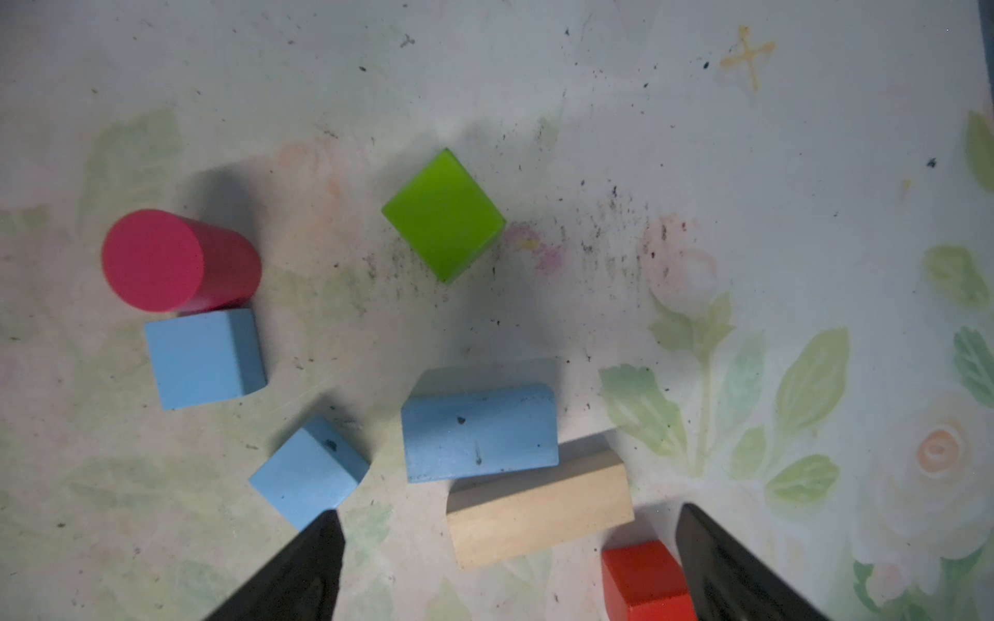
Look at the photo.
You're trying to reach the tan block at (538,507). Move left or right? Reply in plain English. -> The answer is right.
The tan block at (538,507) — depth? Reply in plain English. -> Approximately 14 cm.
is it lined up with the blue brick at (479,433) within 3 cm or not
Answer yes or no. -> yes
